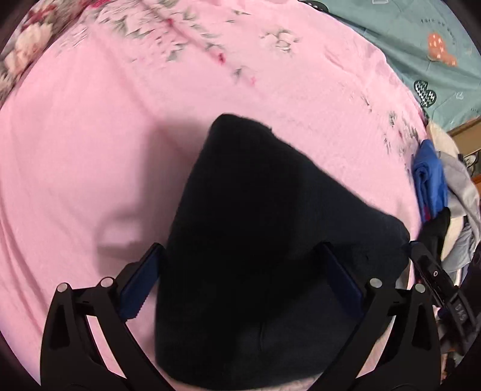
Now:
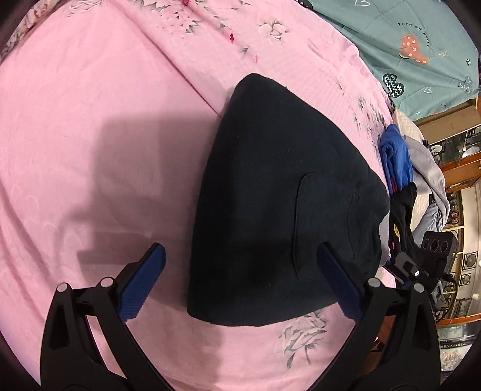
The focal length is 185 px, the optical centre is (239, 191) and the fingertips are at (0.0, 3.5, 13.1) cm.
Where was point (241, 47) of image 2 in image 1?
[233, 69]
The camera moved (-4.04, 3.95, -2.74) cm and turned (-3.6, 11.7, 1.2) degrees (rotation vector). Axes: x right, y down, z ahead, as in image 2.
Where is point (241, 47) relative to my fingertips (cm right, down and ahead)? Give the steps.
Match in image 1: (233, 69)
Lens distortion: large, but it mostly cancels out here
Without the rotation = (233, 69) rotated by (3.6, -11.7, -1.2) degrees = (190, 48)
Disparity in x = 190 - 241 = -51 px
Pixels from centre = 190 - 239 = -49 px
Depth = (focal length * move right - pixels from centre * move ahead) / disparity = (185 * (-4.04) - (-49) * (-2.74)) / (-51) = (-747.4 - 134.26) / (-51) = -881.66 / (-51) = 17.3 cm
Right of the camera: about 0.2 cm
Down from the camera: about -17.4 cm
From the fingertips = (right, down, depth) - fingertips = (0.2, -17.4, 17.3) - (0.0, 3.5, 13.1) = (0.2, -20.9, 4.2) cm
Would closing now pinch that exact spot? no
